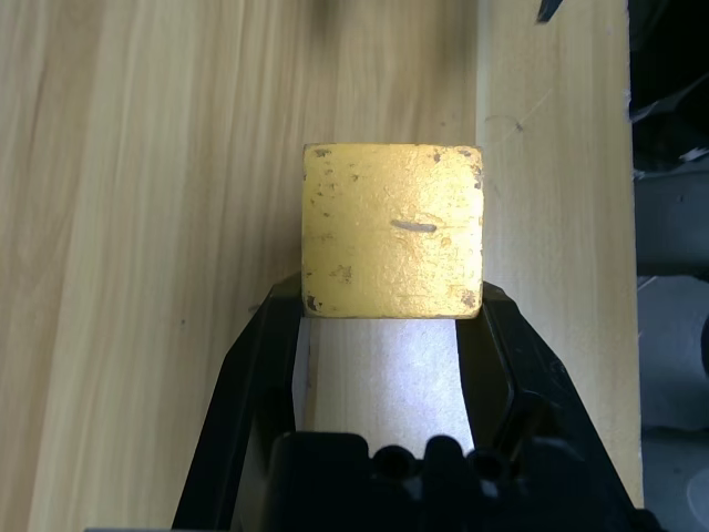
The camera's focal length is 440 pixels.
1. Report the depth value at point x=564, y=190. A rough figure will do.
approx. 10 inches
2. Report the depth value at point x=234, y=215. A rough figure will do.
approx. 9 inches
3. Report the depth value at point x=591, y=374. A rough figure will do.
approx. 9 inches
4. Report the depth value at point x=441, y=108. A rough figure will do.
approx. 10 inches
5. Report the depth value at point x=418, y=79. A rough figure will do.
approx. 10 inches
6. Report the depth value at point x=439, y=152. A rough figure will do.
approx. 4 inches
